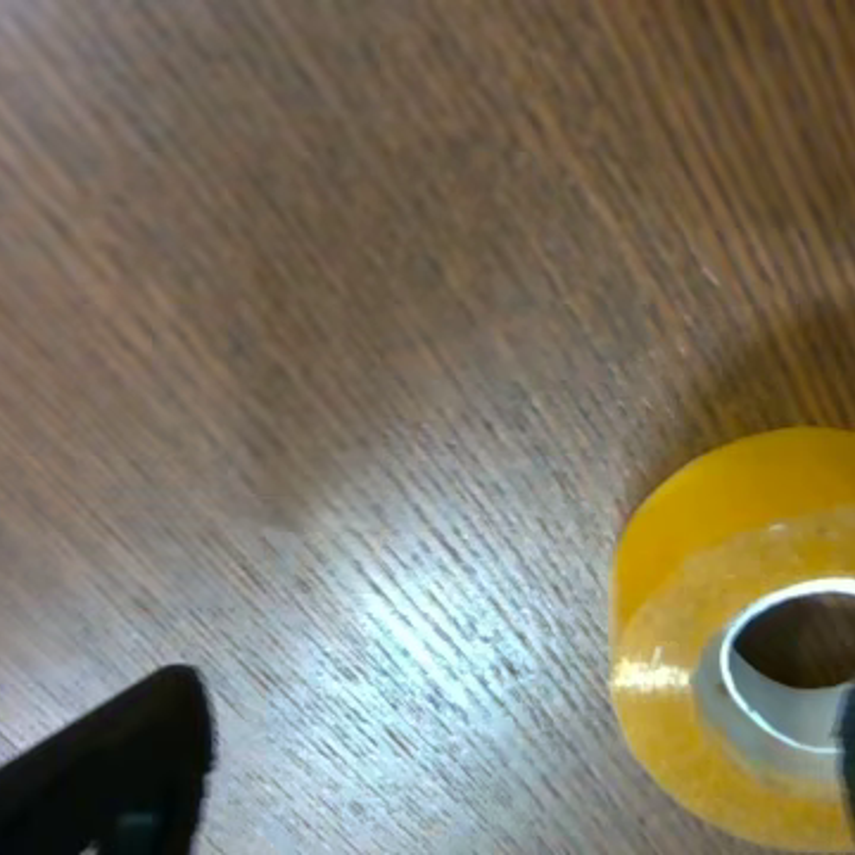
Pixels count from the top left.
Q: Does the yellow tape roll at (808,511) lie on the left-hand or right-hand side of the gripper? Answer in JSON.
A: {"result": "right"}
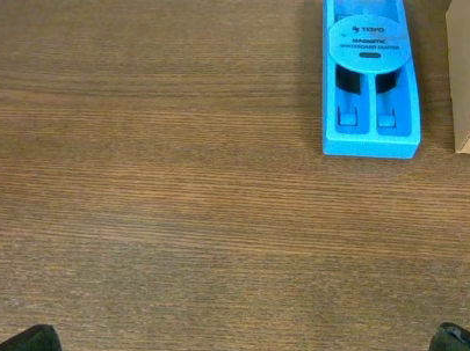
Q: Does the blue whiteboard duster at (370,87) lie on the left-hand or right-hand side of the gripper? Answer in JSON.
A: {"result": "right"}
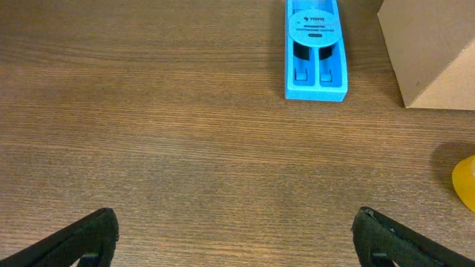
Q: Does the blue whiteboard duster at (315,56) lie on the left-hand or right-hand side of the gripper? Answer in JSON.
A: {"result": "right"}
